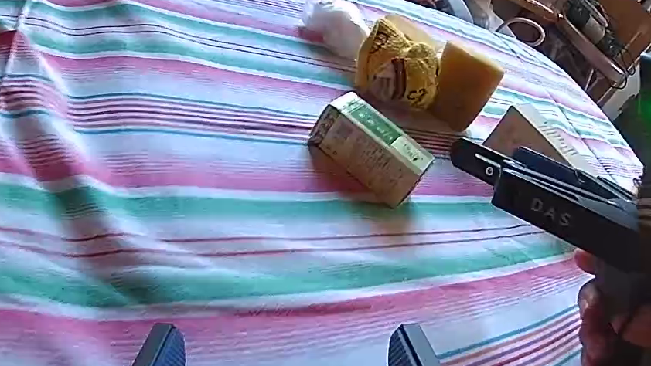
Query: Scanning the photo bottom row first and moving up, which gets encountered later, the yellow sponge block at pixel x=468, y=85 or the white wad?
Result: the white wad
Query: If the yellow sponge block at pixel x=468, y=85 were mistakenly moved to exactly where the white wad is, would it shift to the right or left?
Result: left
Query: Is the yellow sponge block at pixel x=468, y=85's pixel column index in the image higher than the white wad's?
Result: yes
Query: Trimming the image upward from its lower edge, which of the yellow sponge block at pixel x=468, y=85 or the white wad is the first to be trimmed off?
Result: the yellow sponge block
